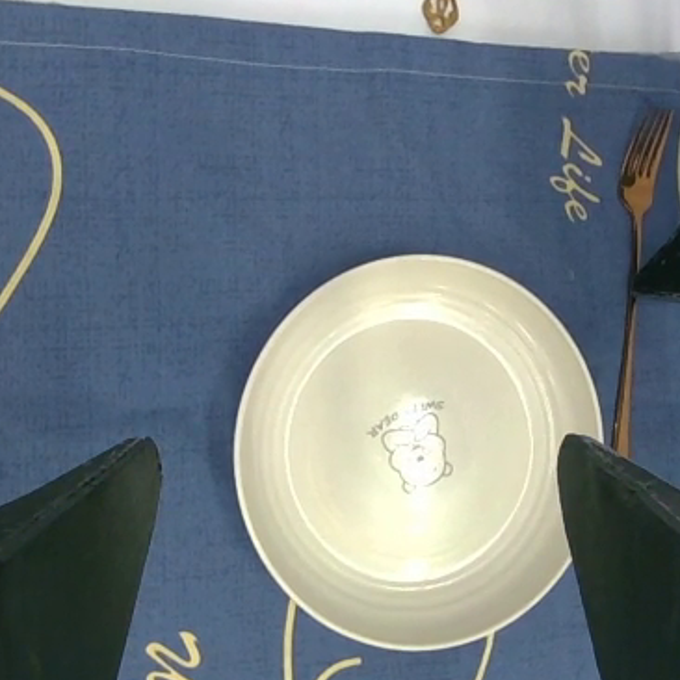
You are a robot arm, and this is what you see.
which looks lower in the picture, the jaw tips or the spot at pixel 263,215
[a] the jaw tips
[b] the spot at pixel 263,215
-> a
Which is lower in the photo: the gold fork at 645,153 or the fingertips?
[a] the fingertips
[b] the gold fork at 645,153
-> a
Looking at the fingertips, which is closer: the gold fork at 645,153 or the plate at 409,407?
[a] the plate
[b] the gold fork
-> a
